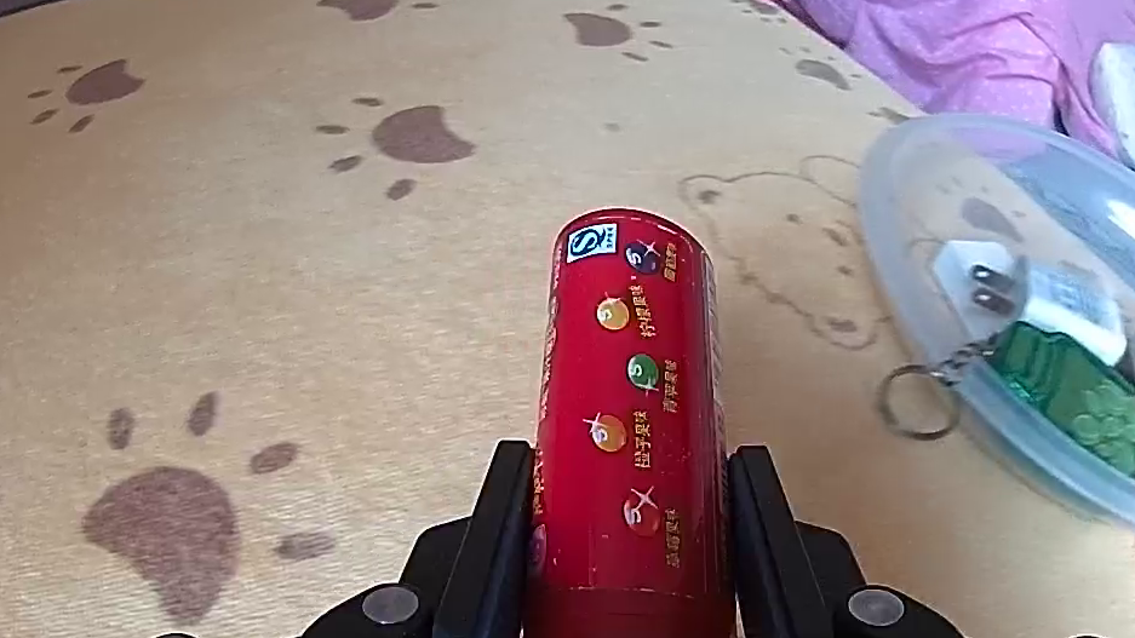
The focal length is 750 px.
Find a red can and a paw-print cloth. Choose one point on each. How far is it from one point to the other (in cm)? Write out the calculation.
Red can: pixel (629, 593), depth ≈ 9.2 cm
Paw-print cloth: pixel (165, 309), depth ≈ 19.9 cm
Offset across the image ≈ 14.6 cm
Depth offset = 19.9 - 9.2 = 10.7 cm
Distance = √(offset across the image² + depth offset²) = √(14.6² + 10.7²) = 18.1 cm
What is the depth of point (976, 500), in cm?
20.1
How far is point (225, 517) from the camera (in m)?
0.157
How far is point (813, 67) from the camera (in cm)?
40.8
